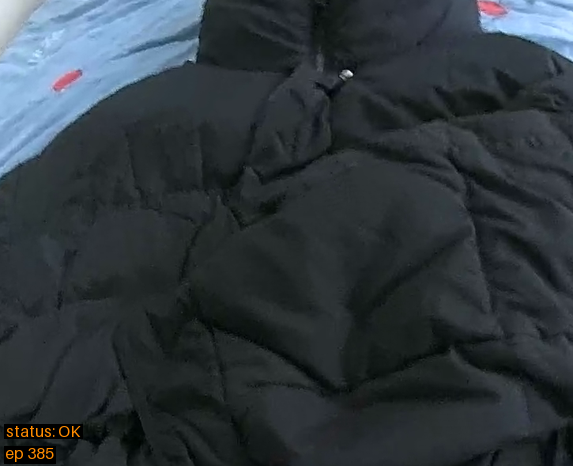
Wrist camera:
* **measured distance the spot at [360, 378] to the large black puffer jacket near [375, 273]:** 4.6 cm
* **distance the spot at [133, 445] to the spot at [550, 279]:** 22.5 cm
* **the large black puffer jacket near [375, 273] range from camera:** 21.0 cm
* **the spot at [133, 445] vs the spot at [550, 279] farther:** The spot at [133, 445]
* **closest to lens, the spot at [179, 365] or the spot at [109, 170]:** The spot at [179, 365]
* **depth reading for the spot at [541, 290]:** 18.3 cm
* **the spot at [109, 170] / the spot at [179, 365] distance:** 20.7 cm
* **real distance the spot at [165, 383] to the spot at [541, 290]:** 18.7 cm
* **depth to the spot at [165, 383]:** 23.9 cm
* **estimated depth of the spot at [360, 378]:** 19.9 cm
